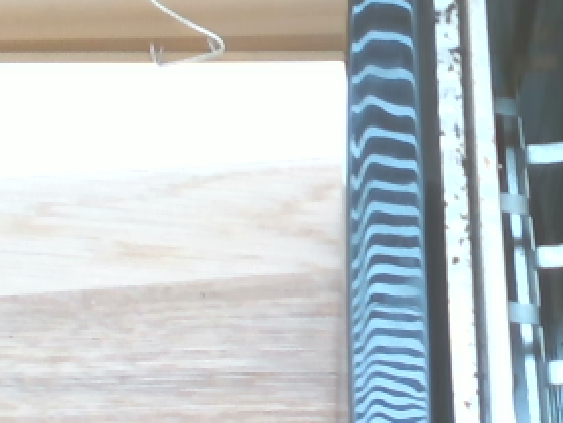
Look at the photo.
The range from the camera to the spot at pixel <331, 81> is 0.423 m.
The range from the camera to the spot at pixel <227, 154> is 0.396 m.
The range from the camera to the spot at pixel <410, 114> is 0.218 m.
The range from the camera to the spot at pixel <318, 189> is 0.386 m.
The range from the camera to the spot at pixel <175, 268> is 0.370 m.
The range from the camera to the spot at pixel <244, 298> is 0.364 m.
